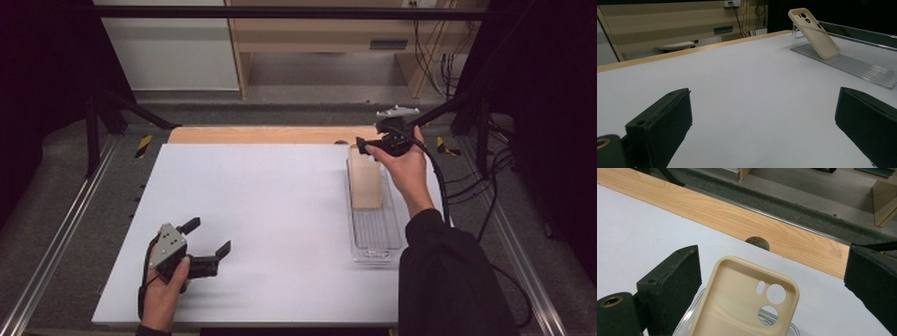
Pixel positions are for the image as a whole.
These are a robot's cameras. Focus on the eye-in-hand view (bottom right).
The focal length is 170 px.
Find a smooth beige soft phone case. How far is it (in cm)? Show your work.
Position in the image: (744, 309)
Edges: (704, 292), (789, 325)
Size in the image = sqrt((789 - 704)**2 + (325 - 292)**2) = 91 px
Actual size ~ 8.2 cm
Depth = focal length * actual size / size in the image = 170 * 8.2 / 91 = 15.3 cm
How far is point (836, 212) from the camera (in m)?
1.356
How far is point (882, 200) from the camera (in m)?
1.332
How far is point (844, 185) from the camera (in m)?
1.622
